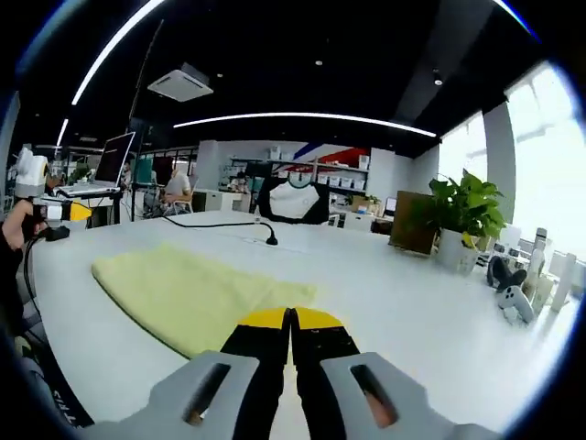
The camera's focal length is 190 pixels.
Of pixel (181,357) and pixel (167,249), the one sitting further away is pixel (167,249).
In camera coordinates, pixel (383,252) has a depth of 64.6 cm.
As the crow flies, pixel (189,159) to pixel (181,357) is 722.9 cm.
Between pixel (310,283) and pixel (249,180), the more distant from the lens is pixel (249,180).
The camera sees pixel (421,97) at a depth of 213.6 cm.
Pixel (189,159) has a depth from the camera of 601.1 cm.
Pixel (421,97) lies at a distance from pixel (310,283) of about 346.0 cm.
